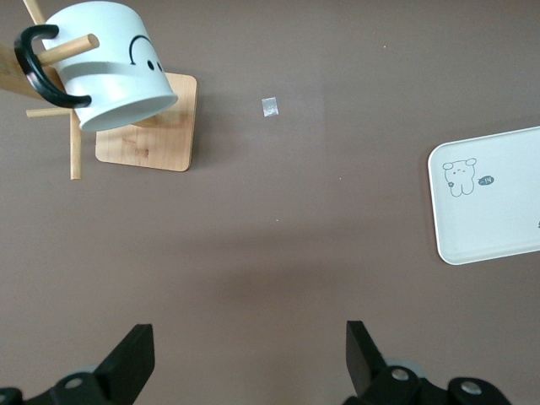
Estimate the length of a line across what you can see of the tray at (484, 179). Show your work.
True span ≈ 21.9 cm
Edges: (482, 136), (496, 257)
Span in pixels = √((496 - 482)² + (257 - 136)²) = 122 px
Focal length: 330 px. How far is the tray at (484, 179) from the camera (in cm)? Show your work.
Distance = focal length · true span / span in pixels = 330 · 21.9 / 122 = 59.2 cm
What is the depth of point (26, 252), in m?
0.580
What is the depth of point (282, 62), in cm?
54.4
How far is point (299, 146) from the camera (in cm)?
56.2
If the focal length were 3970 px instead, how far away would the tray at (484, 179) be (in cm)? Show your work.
Distance = focal length · true span / span in pixels = 3970 · 21.9 / 122 = 712.6 cm
